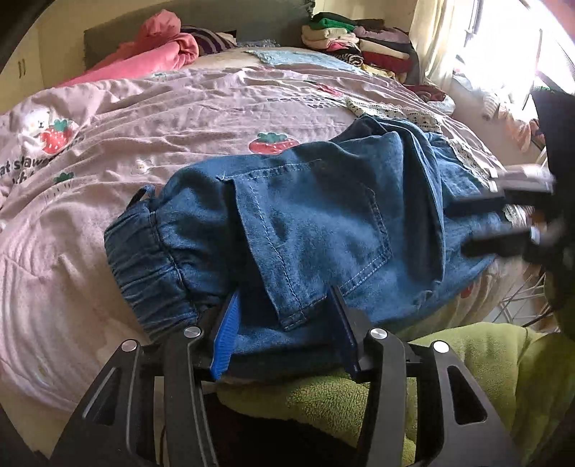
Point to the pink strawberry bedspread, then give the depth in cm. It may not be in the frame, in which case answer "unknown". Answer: (144, 119), 24.5 cm
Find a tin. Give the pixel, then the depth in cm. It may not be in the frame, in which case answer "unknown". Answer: unknown
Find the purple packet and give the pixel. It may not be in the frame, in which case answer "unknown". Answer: unknown
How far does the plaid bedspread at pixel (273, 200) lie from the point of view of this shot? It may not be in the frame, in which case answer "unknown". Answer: unknown
